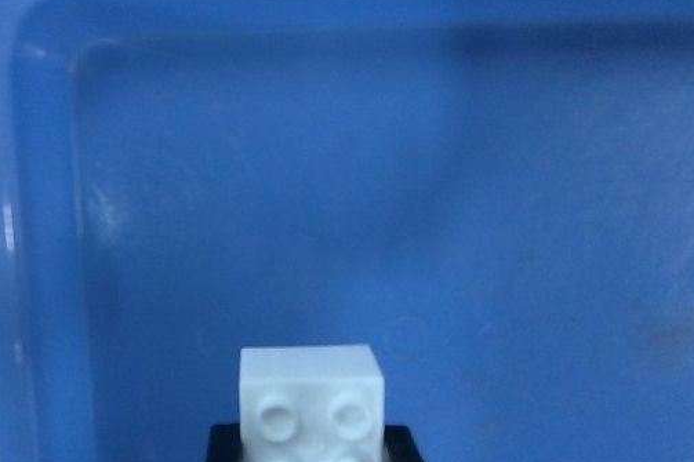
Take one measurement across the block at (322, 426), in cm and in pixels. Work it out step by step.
Actual span ≈ 3.1 cm
Opposite edges: (240, 428), (382, 425)
Span in the image = √((382 − 240)² + (428 − 425)²) = 142 px
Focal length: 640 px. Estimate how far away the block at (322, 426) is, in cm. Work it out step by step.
Depth = focal length × actual span ÷ span in the image = 640 × 3.1 ÷ 142 = 14.0 cm
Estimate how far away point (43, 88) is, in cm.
20.0
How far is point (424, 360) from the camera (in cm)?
22.1
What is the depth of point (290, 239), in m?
0.212
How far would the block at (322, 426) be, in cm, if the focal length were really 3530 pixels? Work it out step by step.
Depth = focal length × actual span ÷ span in the image = 3530 × 3.1 ÷ 142 = 77.1 cm
